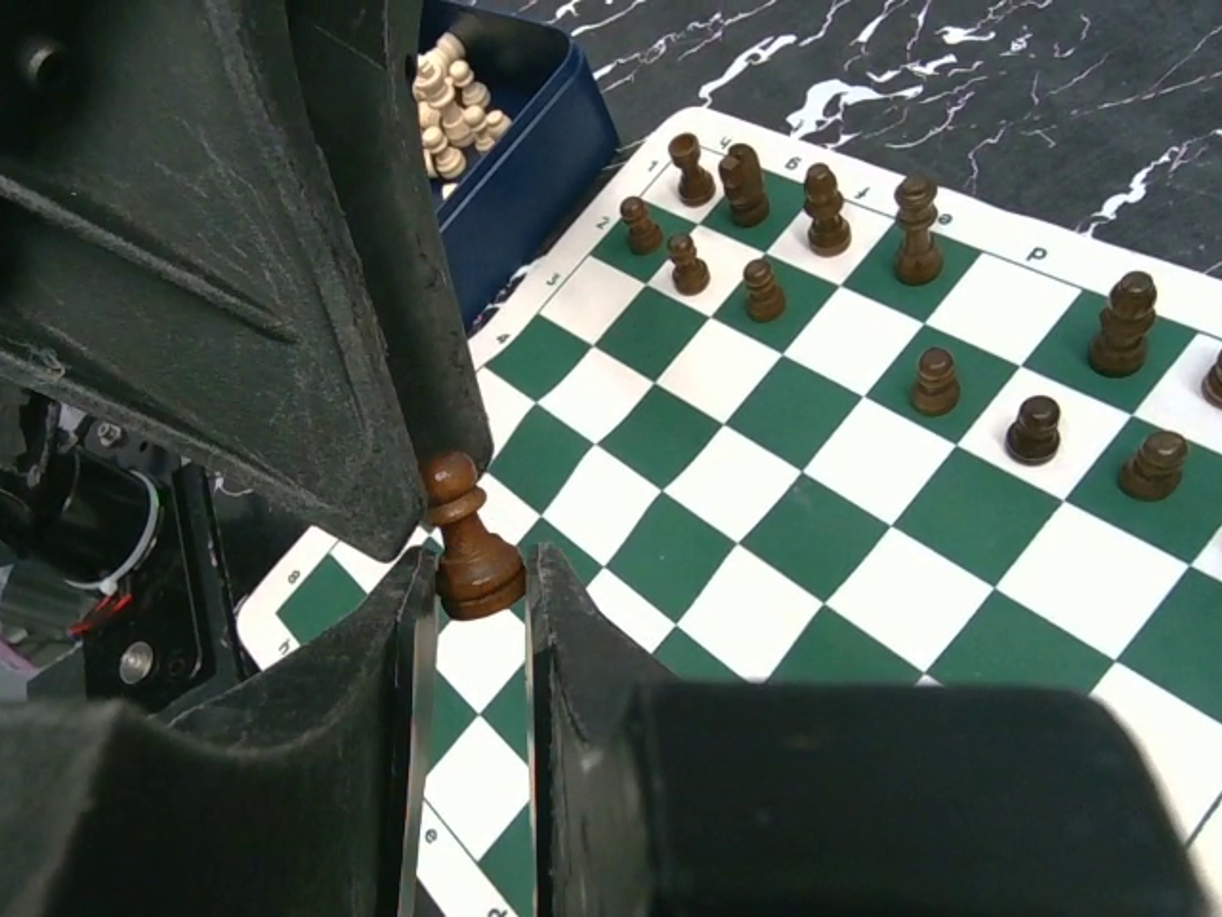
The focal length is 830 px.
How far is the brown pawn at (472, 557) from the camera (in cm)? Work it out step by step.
Actual size ≈ 2.7 cm
Endpoints: (430, 463), (496, 612)
Apparent size = √((496 - 430)² + (612 - 463)²) = 163 px
Distance from the camera = focal length × actual size / apparent size = 830 × 2.7 / 163 = 13.7 cm
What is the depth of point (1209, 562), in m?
0.243
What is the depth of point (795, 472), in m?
0.306
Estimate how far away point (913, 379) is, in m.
0.303
